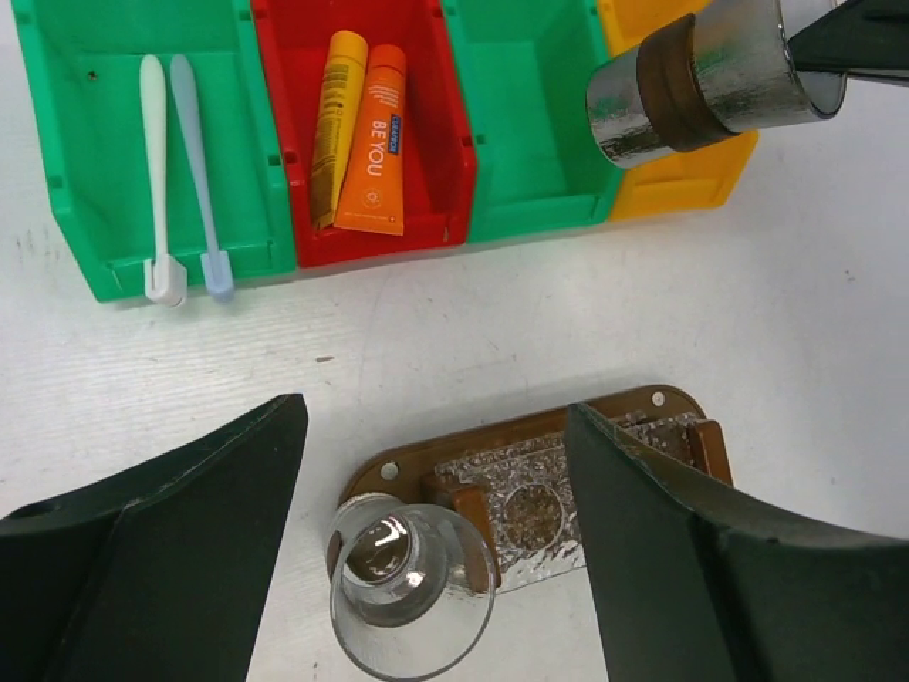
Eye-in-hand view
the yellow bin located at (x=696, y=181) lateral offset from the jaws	Right by 20.1 centimeters
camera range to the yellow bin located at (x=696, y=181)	45.4 centimeters
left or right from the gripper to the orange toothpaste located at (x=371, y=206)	Left
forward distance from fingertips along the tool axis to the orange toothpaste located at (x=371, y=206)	22.5 centimeters
